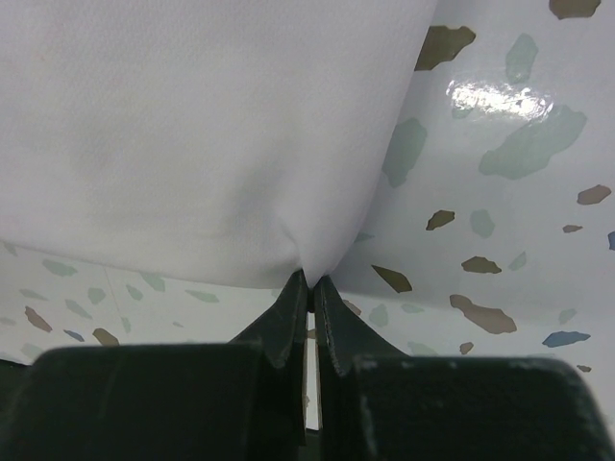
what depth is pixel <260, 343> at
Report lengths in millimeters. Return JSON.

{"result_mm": 81}

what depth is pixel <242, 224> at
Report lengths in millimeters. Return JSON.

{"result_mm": 133}

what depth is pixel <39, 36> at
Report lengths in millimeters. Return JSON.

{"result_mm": 105}

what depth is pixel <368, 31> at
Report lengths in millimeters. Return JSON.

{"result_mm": 93}

